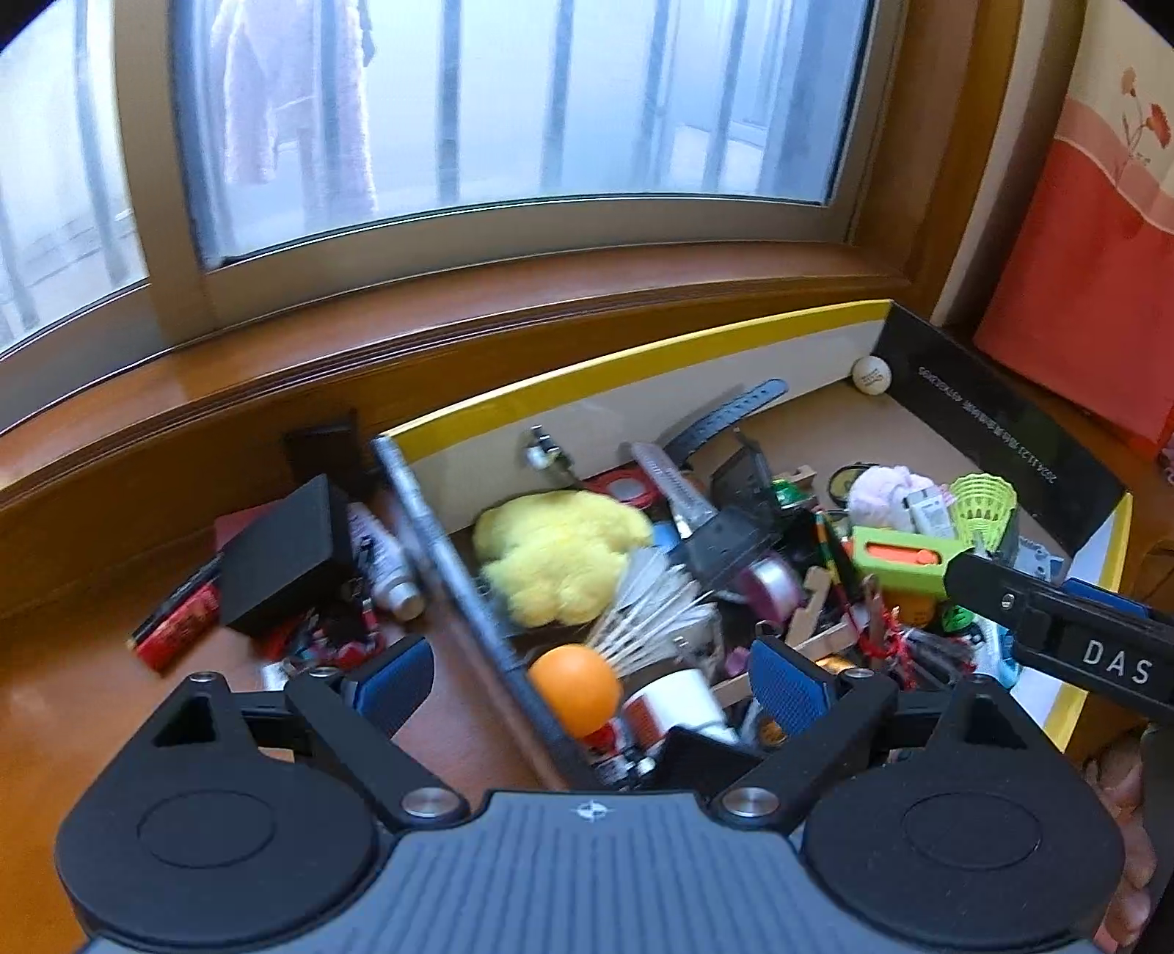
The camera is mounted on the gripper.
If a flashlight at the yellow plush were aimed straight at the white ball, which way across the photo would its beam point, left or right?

Right

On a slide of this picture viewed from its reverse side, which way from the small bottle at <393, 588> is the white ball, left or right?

Left

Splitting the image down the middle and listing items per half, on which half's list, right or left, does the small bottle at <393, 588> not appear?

Right

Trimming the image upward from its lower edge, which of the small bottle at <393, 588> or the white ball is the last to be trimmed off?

The white ball

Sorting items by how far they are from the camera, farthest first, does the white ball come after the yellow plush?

No

